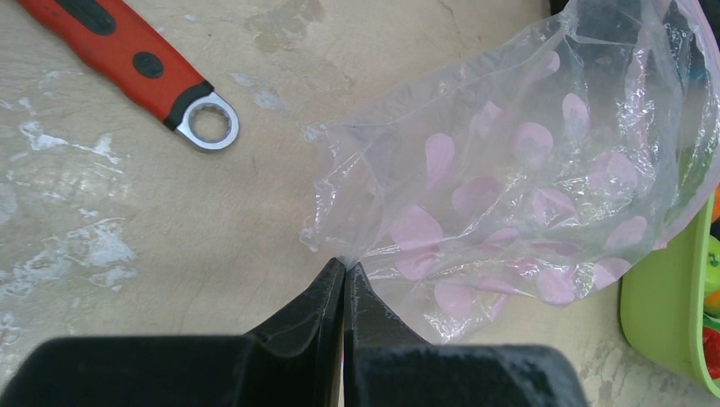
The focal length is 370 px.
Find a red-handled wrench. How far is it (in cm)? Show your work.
Position in the image: (104, 30)
Opposite edges: (115, 82), (158, 34)
Size in the image = √((158 - 115)² + (82 - 34)²) = 64 px
Physical size ≈ 3.3 cm
Distance from the camera = focal length · physical size / size in the image = 370 · 3.3 / 64 = 19.1 cm
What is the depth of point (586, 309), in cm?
37.7
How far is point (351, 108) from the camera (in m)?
0.256
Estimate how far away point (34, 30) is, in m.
0.176
